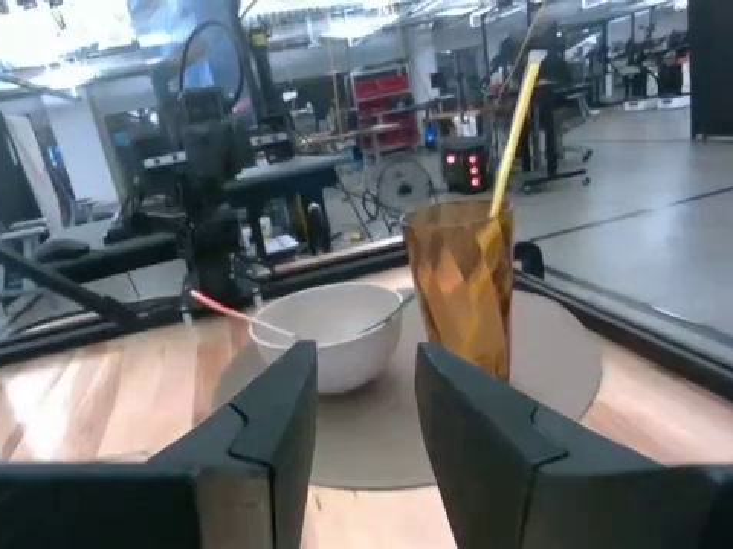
Pixel (494, 497) — depth in m? Answer in a sentence.
Answer: Pixel (494, 497) sits about 0.07 m away.
Which would the camera see as farther away: pixel (533, 214) or pixel (388, 31)? Answer in a sentence.
Answer: Pixel (388, 31), it's more distant.
What's the distance from my viewpoint to pixel (121, 75) in m? Answer in a sentence.
Answer: That's 3.76 m.
Camera-to-pixel (602, 55) range in m? Tell me briefly.
Answer: Approximately 5.09 m.
